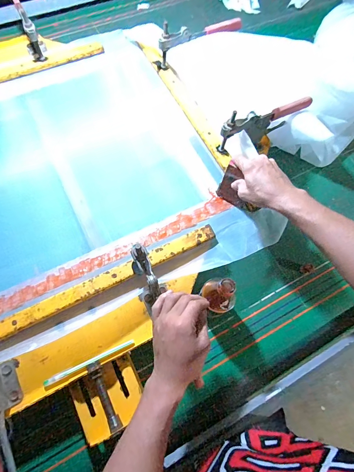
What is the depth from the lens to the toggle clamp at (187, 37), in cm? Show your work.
Edge pixels: (153, 63), (239, 17)
Real size across the line of sight: about 24.3 cm
Apparent size = sqrt((239 - 153)^2 + (63 - 17)^2) = 98 px
Focal length: about 280 px
Distance from the camera = focal length * real size / apparent size = 280 * 24.3 / 98 = 69.4 cm
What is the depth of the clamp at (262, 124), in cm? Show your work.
Edge pixels: (217, 151), (311, 98)
Real size across the line of sight: about 23.8 cm
Apparent size = sqrt((311 - 217)^2 + (151 - 98)^2) = 108 px
Distance from the camera = focal length * real size / apparent size = 280 * 23.8 / 108 = 61.7 cm
